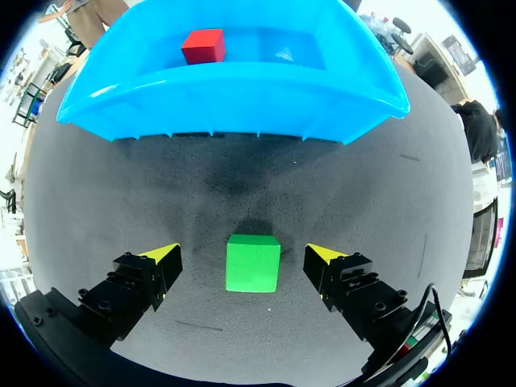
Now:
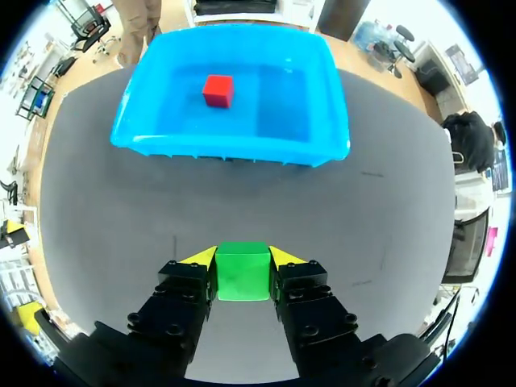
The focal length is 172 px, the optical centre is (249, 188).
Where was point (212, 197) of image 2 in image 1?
[192, 194]
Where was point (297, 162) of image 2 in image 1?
[321, 136]
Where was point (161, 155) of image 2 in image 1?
[128, 138]
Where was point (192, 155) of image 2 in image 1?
[165, 133]
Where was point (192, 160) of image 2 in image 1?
[164, 139]
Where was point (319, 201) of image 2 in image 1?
[355, 193]
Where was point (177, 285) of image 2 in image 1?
on the gripper
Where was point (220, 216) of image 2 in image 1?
[205, 223]
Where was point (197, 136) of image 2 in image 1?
[153, 74]
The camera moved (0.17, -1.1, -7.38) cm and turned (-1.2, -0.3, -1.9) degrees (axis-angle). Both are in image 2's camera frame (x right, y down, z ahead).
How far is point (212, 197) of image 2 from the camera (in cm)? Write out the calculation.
Same point in image 1: (192, 194)
Lens distortion: small
Corrected for the turn = (192, 194) rotated by (1.2, 0.3, 1.9) degrees = (193, 189)
Parallax in x = 193 - 212 = -19 px
Pixels from centre = 193 - 249 = -56 px
Depth = (focal length · move right - pixels from centre · move ahead) / parallax = (172 · 0.17 - (-56) · (-7.38)) / (-19) = (29.24 - 413.28) / (-19) = -384.04 / (-19) = 20.2 cm
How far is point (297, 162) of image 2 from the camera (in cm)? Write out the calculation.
Same point in image 1: (321, 136)
Lens distortion: too large to triangulate
Depth ≈ 18.5 cm
